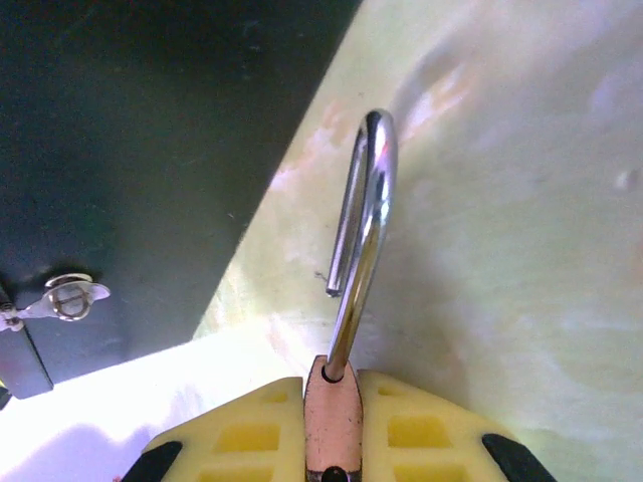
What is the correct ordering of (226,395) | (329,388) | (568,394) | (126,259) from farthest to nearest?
1. (226,395)
2. (126,259)
3. (329,388)
4. (568,394)

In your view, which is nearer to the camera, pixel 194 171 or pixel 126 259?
pixel 194 171

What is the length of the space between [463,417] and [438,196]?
0.040m

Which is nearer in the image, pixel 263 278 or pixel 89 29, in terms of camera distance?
pixel 89 29

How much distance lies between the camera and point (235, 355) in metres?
0.176

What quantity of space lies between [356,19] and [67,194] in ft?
0.243

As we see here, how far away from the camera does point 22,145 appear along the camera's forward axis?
0.238 feet

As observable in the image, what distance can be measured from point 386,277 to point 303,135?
0.141ft

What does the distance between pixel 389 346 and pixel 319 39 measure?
69 mm

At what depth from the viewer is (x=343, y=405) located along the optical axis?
77 mm

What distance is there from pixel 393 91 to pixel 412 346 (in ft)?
0.171

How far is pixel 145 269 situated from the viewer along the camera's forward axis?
0.135m

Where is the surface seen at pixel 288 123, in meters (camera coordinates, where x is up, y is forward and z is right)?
(0.030, 0.100, -0.009)

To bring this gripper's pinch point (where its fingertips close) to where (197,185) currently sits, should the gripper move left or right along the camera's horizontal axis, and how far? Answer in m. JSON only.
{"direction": "left", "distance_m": 0.036}

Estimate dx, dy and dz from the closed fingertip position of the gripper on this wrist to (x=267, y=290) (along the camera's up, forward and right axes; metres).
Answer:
(0.019, 0.044, -0.021)

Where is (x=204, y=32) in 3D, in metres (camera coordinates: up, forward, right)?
(0.037, 0.070, -0.021)

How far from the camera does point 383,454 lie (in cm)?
5.9

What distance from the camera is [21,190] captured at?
8.2 centimetres

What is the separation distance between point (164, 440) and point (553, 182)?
0.073 m

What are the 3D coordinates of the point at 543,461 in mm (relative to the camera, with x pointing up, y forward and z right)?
(-36, 63, 36)

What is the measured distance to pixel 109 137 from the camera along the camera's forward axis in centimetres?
7.9

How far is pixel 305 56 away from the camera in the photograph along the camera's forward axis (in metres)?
0.084

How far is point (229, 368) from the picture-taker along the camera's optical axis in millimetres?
187

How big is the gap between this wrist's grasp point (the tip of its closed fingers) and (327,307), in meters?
0.023

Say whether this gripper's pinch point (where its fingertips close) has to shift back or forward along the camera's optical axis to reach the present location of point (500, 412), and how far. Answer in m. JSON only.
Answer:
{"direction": "back", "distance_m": 0.025}

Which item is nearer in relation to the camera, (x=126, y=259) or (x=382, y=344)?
(x=382, y=344)

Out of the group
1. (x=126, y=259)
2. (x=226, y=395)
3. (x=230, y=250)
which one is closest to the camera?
(x=126, y=259)
